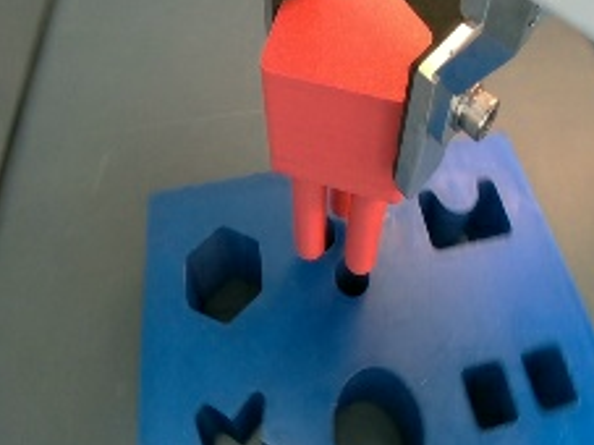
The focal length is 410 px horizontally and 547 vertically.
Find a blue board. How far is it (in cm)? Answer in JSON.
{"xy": [469, 328], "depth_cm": 20.9}
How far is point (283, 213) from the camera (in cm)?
23.5
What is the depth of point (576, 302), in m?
0.217
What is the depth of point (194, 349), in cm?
19.9
